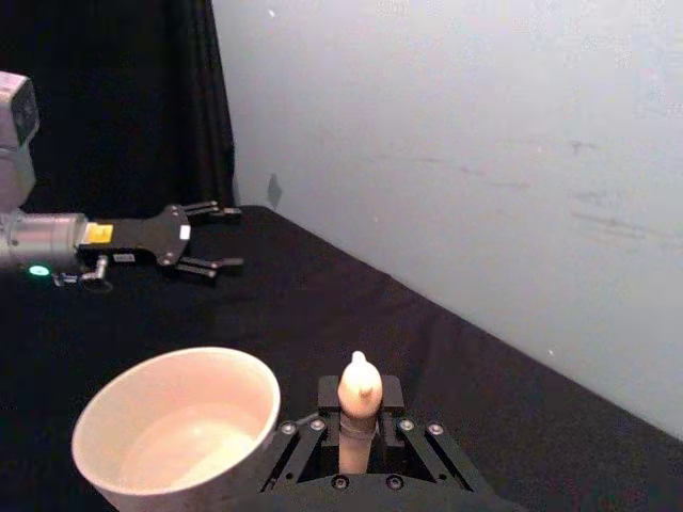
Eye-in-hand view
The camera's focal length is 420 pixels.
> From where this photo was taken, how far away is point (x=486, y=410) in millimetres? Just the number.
373
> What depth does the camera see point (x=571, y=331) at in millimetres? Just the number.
406
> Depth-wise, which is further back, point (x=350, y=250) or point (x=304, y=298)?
point (x=350, y=250)
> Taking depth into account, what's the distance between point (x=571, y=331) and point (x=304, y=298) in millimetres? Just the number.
314
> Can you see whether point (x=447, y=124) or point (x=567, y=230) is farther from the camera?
point (x=447, y=124)
